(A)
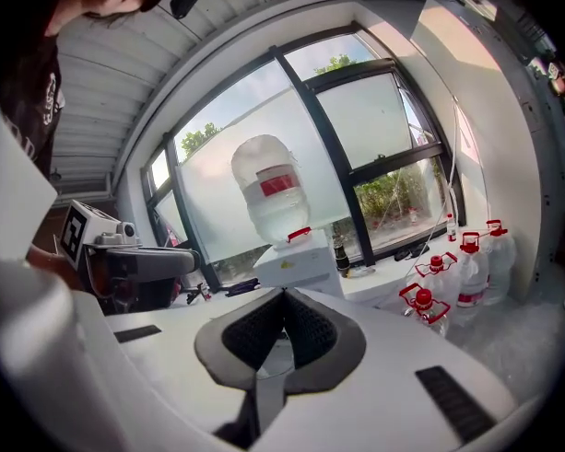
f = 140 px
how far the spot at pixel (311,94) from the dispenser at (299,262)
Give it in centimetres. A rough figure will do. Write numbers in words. one hundred twenty-one centimetres
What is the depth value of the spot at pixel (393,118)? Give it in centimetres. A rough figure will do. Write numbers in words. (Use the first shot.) seventy-eight centimetres
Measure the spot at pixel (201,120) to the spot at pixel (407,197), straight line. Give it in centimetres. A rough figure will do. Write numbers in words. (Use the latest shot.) two hundred twenty-six centimetres
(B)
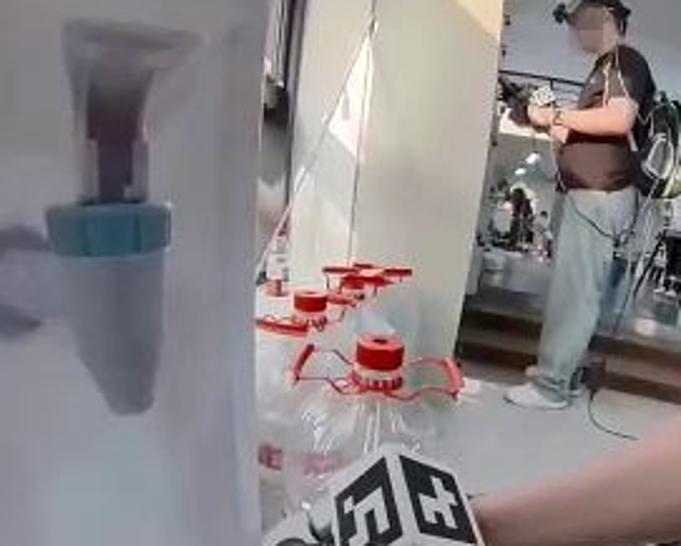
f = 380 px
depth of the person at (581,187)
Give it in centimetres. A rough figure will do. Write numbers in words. one hundred thirty-one centimetres
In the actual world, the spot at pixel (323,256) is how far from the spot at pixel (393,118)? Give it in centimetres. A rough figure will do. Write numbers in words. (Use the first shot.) one hundred twenty-nine centimetres
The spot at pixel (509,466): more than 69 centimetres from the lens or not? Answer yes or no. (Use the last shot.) yes
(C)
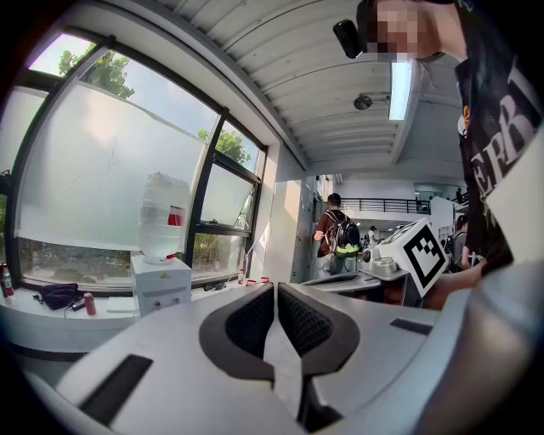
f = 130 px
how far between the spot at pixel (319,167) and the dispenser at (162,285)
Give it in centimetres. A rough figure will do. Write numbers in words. three hundred nineteen centimetres
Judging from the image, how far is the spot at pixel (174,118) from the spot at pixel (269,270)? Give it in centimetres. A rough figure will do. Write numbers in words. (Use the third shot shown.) two hundred twelve centimetres
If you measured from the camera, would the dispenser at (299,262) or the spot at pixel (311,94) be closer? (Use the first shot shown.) the dispenser at (299,262)
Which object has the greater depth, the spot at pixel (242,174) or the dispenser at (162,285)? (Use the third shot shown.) the spot at pixel (242,174)
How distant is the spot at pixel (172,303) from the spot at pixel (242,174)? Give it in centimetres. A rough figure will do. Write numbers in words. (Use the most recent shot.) one hundred sixty-one centimetres
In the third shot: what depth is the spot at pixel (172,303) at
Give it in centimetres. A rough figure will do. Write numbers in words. fifty-two centimetres
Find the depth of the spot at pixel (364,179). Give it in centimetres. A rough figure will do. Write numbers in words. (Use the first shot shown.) eighty-eight centimetres
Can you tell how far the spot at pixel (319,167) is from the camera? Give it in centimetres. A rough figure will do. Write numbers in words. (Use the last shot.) two hundred seventy-seven centimetres
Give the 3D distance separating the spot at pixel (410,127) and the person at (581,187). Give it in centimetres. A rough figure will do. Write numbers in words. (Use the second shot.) sixty-eight centimetres
